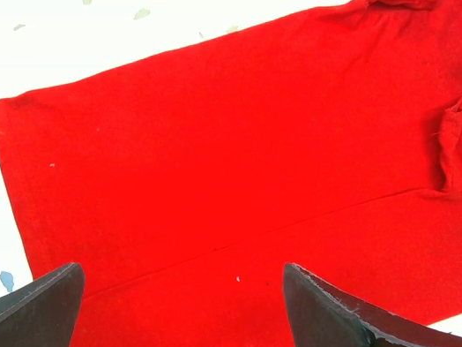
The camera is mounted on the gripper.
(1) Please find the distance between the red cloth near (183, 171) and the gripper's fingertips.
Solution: 18.8 cm from the fingertips.
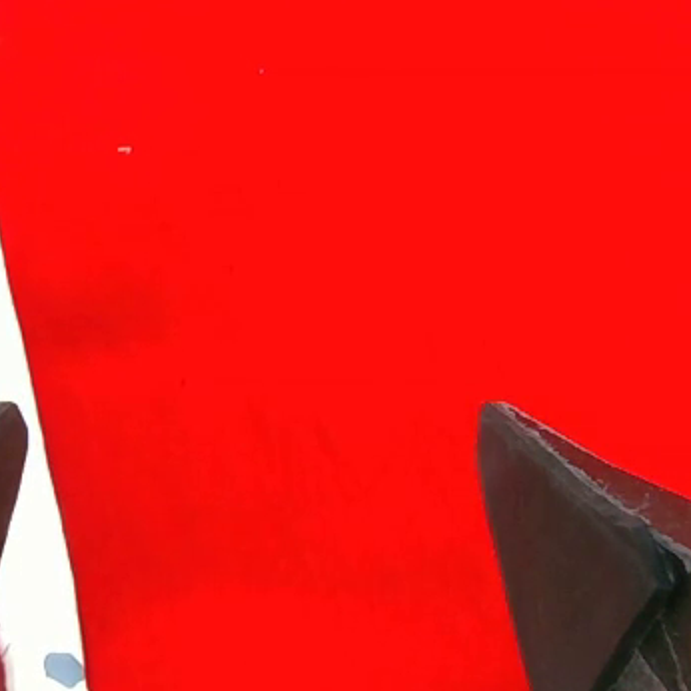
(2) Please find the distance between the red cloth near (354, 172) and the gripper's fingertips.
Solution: 15.2 cm from the fingertips.
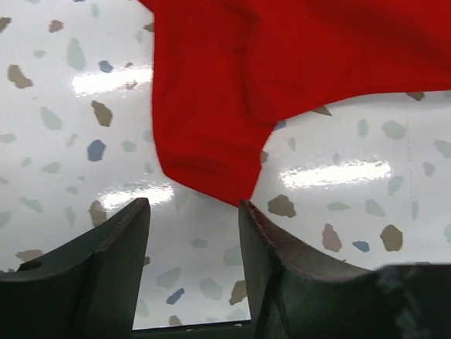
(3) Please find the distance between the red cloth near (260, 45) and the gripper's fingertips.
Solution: 10.7 cm from the fingertips.
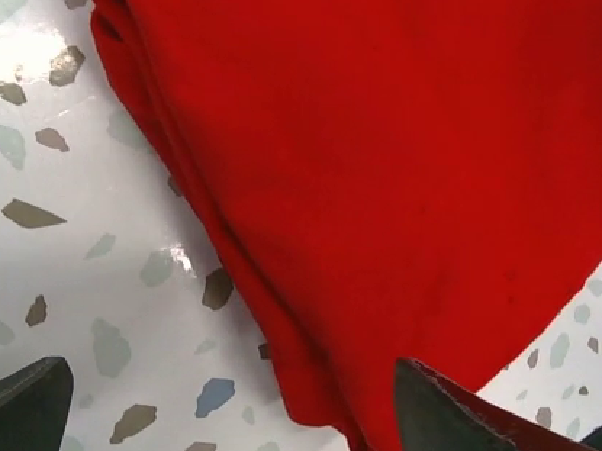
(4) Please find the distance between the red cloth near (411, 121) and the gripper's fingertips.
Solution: 11.9 cm from the fingertips.
